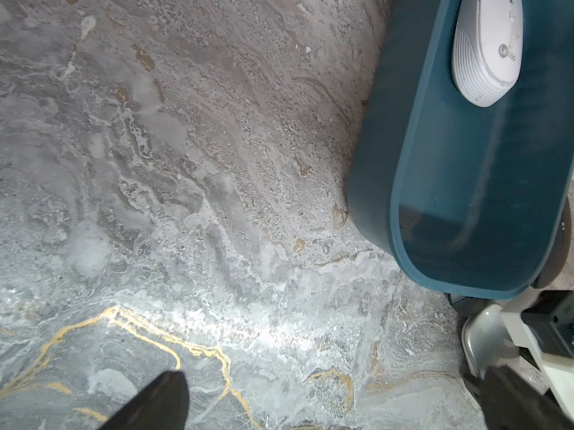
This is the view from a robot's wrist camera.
Is the teal storage box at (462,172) to the gripper's left or to its right?
right
How much further along its pointing direction must the tool tip go to reach the level of the teal storage box?
about 7.1 inches
